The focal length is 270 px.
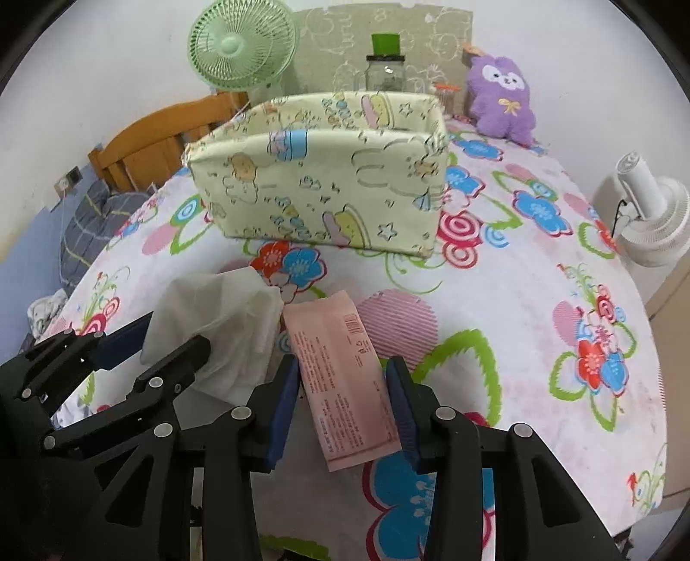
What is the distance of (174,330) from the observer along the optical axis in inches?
5.05

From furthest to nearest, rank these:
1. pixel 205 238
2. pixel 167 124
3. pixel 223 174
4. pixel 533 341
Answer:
pixel 167 124 > pixel 205 238 > pixel 223 174 > pixel 533 341

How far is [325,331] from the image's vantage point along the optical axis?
5.08 inches

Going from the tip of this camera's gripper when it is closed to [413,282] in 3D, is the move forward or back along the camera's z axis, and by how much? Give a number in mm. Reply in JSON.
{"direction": "forward", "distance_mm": 54}

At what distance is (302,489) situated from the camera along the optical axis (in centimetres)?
10.9

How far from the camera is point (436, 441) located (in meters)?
0.068

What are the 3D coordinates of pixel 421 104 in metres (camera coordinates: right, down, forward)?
(0.080, -0.194, 0.209)

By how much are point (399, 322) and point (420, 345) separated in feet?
0.066

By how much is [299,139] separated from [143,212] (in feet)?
1.129

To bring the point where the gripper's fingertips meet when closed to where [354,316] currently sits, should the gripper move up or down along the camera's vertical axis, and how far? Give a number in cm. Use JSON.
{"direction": "up", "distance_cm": 2.6}

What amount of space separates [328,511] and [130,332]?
146 mm

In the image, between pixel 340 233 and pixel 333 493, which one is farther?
pixel 340 233

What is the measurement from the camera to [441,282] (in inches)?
7.11

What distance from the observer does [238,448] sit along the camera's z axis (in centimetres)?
6.0

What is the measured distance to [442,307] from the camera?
16.8 cm

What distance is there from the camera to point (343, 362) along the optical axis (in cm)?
11.8

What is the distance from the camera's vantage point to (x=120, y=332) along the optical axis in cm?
11.1

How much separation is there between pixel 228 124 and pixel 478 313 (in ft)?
0.875

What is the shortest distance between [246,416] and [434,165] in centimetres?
15.0

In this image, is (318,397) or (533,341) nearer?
(318,397)

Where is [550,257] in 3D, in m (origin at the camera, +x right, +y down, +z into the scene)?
(0.189, -0.035, 0.185)

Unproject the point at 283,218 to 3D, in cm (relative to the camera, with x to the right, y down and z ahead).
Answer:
(-4.5, -5.9, 19.5)

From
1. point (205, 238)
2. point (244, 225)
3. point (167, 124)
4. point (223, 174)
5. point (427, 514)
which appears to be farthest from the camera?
point (167, 124)

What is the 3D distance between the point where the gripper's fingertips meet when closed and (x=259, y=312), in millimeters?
53

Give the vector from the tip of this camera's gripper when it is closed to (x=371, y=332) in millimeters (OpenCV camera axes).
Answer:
(17, -14, 33)

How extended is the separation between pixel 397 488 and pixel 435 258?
6.30 inches

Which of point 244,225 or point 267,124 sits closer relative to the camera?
point 244,225
